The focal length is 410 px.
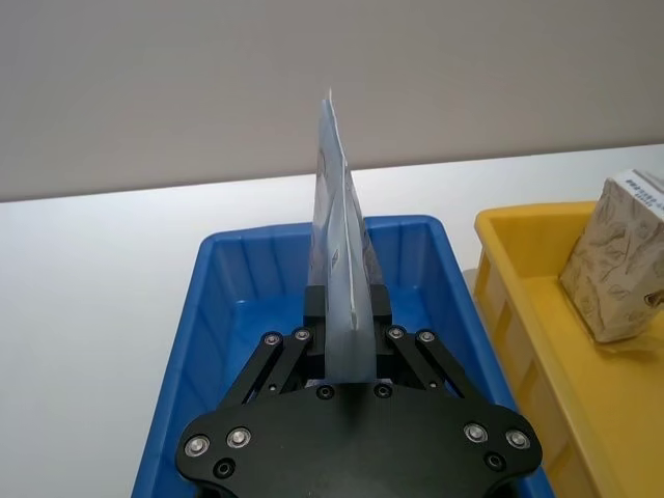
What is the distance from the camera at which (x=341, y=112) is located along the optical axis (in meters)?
0.444

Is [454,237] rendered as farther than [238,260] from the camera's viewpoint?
Yes

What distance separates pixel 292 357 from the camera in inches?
5.77

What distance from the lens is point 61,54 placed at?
0.368m

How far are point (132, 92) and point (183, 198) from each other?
0.122 meters

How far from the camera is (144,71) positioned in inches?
15.22

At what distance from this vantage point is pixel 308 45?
0.393 meters

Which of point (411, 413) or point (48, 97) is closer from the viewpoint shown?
point (411, 413)

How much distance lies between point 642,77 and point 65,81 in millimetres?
618

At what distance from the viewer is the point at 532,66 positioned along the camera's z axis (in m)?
0.440

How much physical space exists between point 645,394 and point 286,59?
403 mm

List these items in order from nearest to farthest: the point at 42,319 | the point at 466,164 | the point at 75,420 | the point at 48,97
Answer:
the point at 75,420, the point at 42,319, the point at 48,97, the point at 466,164

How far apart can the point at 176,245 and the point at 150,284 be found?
0.055 meters

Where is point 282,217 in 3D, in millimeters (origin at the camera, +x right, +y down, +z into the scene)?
(-52, -35, 443)

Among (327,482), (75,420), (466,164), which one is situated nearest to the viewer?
(327,482)

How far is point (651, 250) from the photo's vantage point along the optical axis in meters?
0.245

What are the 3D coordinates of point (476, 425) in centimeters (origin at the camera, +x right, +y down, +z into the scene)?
(4.0, 4.9, 11.2)

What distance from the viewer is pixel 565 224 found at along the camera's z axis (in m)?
0.310

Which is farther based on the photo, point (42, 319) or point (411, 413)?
point (42, 319)

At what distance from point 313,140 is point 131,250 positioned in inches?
8.86

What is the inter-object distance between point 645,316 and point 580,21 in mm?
315

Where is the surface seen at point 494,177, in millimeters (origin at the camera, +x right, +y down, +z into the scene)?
(194, -86, 483)

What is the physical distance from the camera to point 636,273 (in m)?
0.259
